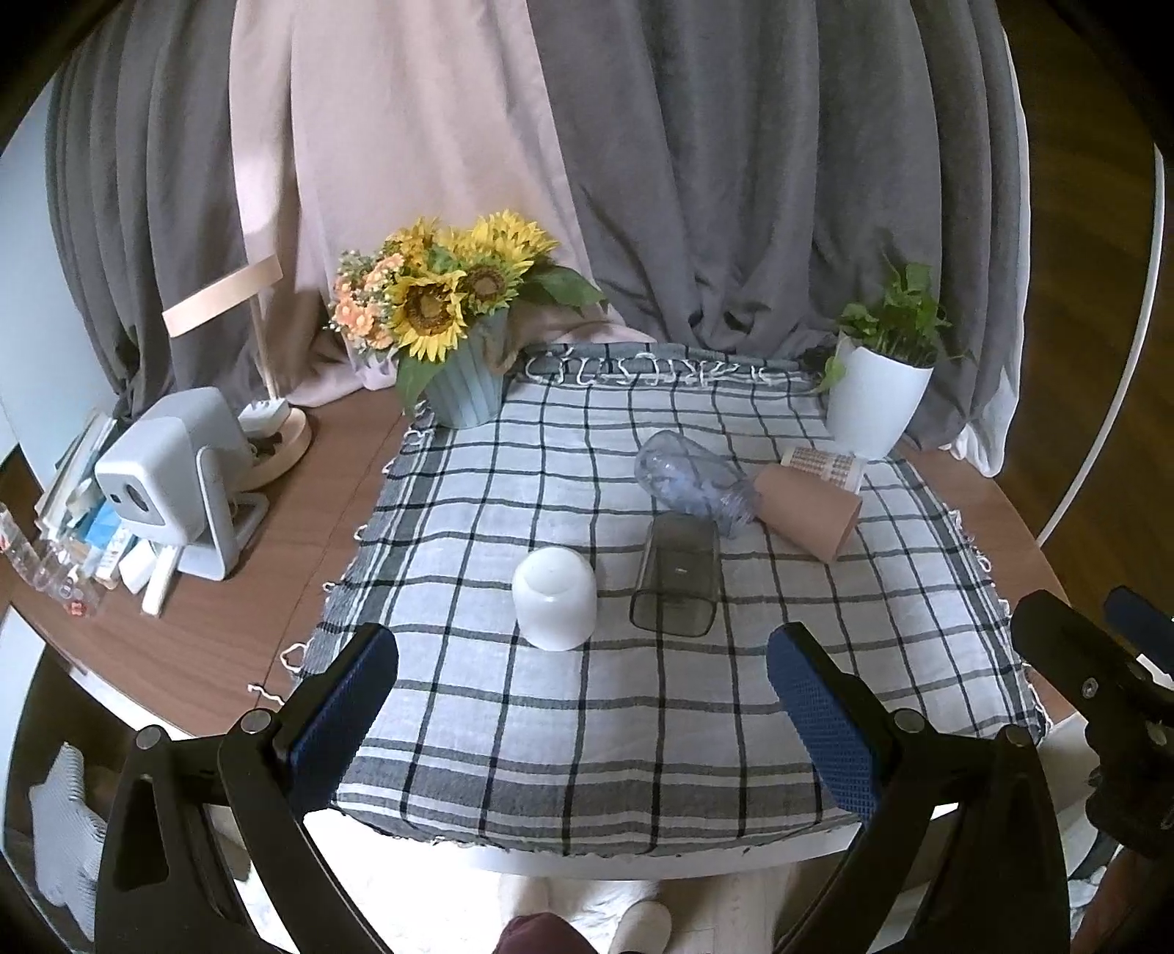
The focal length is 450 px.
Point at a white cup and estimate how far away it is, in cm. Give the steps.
Location: (556, 577)
Edge pixels: (513, 598), (596, 598)
Span in pixels = 596 - 513 = 83 px
Real span ~ 6.2 cm
Depth = focal length * real span / span in pixels = 450 * 6.2 / 83 = 33.6 cm
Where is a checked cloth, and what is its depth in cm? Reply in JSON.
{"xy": [629, 743], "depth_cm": 29.2}
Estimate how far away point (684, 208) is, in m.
0.500
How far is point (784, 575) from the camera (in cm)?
40.0
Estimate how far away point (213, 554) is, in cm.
39.4
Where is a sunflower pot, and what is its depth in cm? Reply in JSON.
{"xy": [467, 389], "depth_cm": 54.9}
